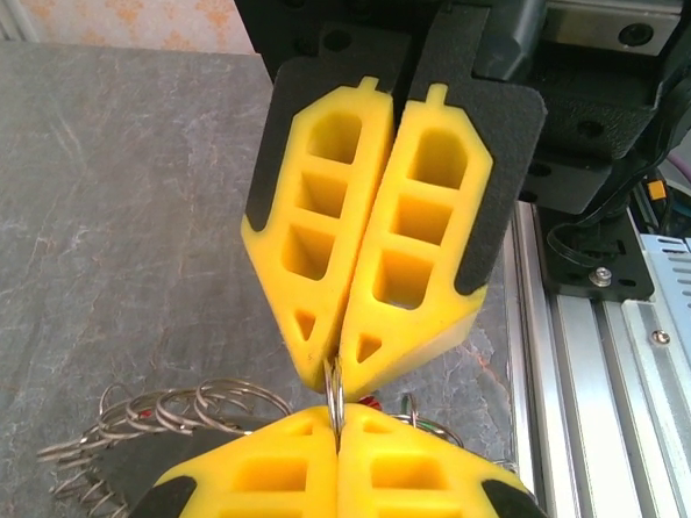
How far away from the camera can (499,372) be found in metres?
0.28

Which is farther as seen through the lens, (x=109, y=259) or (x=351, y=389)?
(x=109, y=259)

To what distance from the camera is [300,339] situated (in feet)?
0.31

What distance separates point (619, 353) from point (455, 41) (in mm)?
267

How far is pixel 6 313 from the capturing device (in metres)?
0.31

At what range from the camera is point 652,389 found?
0.27 metres

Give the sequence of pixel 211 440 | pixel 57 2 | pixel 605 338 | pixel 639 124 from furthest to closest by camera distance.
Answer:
pixel 57 2
pixel 605 338
pixel 211 440
pixel 639 124

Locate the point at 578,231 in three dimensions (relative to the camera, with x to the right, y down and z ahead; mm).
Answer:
(173, -20, 343)

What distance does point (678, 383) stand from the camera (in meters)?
0.27

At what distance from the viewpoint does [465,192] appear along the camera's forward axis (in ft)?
0.29

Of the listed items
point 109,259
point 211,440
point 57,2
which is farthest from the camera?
point 57,2

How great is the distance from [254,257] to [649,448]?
25.8 centimetres

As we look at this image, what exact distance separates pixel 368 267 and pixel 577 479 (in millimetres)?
218

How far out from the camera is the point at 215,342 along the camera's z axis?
0.962 feet

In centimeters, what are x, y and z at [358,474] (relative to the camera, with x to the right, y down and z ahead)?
(0.2, 3.1, 6.5)

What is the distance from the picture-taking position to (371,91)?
9.5 centimetres

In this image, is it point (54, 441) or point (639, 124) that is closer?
point (639, 124)

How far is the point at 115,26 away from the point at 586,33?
2.497 ft

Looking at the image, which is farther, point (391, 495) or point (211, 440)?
point (211, 440)

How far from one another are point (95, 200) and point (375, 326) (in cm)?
38.2

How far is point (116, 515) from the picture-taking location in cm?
22.1

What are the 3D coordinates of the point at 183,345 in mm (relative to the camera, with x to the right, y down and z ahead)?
(-105, 56, 292)

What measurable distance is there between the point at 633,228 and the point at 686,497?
193 mm
